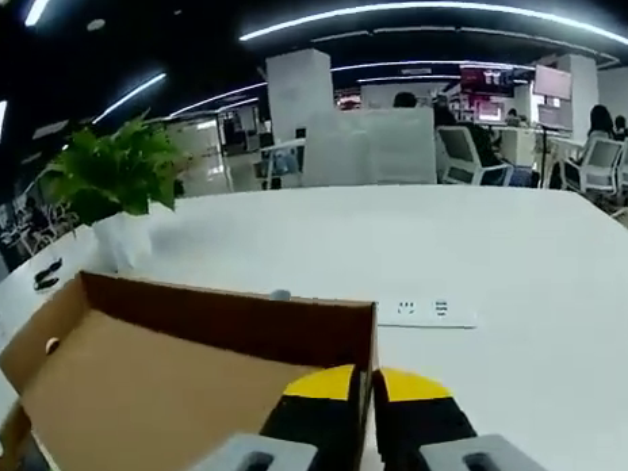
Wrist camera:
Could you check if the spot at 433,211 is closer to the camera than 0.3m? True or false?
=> False
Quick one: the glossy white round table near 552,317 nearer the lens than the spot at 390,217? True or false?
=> True
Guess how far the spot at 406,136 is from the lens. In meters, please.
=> 0.849m
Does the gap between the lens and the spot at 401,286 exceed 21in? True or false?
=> False
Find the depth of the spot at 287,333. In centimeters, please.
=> 14.2cm
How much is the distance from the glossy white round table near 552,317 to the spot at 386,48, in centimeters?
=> 564.9cm
